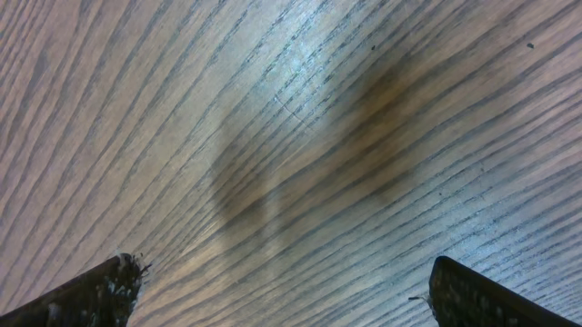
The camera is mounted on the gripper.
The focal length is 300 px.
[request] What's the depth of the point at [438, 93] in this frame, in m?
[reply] 0.111 meters
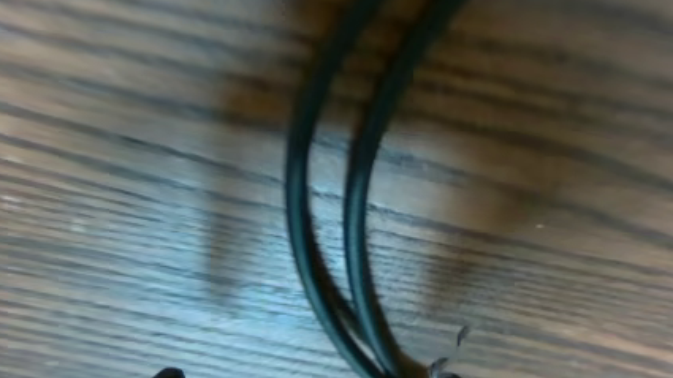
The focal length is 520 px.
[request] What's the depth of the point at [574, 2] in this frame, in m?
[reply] 0.076 meters
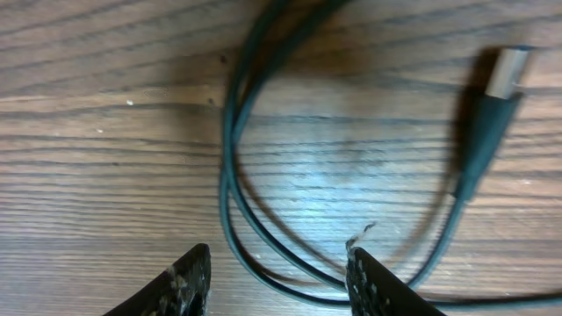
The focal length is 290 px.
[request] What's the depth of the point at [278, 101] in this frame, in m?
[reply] 0.095 meters
